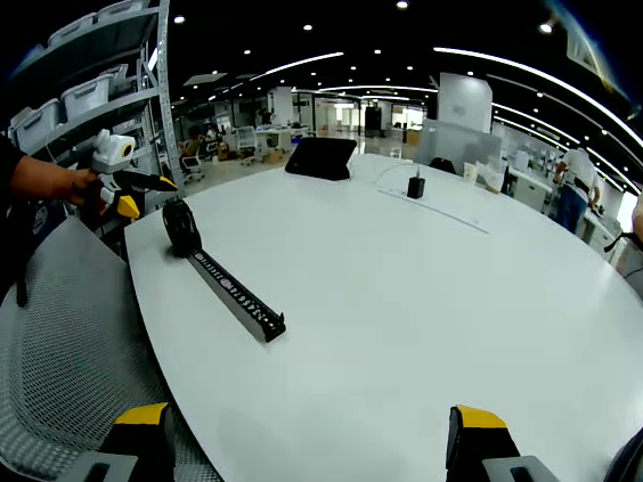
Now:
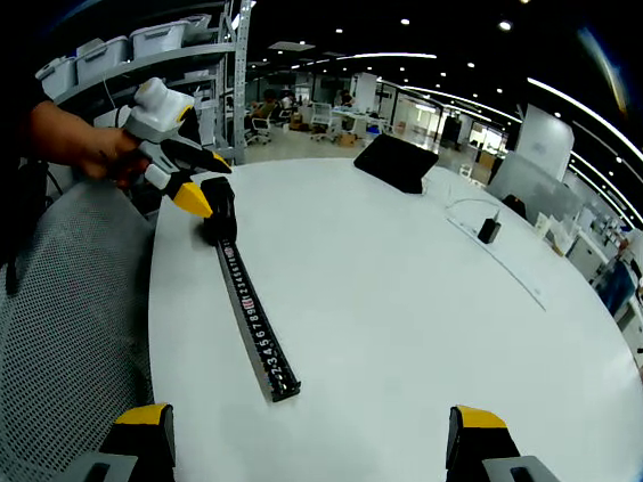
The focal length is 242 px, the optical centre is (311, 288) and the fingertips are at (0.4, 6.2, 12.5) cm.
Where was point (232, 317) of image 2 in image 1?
[217, 302]
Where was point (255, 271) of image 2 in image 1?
[226, 264]
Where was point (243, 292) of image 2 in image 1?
[220, 277]
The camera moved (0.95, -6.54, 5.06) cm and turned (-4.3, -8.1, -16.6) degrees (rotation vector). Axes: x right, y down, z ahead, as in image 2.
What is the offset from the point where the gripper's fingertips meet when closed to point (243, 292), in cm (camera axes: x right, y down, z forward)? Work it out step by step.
Match in image 1: (220, 277)
Lens distortion: small
Without the rotation = (220, 277) rotated by (4.3, 8.1, 16.6) degrees = (265, 240)
Disparity in y = 240 - 292 = -52 px
Pixels from centre = 240 - 288 = -48 px
Depth = (focal length · move down - pixels from centre · move ahead) / disparity = (242 · (-6.54) - (-48) · 5.06) / (-52) = (-1582.68 - (-242.88)) / (-52) = -1339.8 / (-52) = 25.8 cm
Right of the camera ≈ -7.5 cm
Down from the camera ≈ 0.4 cm
From the fingertips = (right, down, depth) - fingertips = (-7.5, 0.4, 25.8) - (0.4, 6.2, 12.5) = (-7.9, -5.8, 13.3) cm
Between the fingers? no
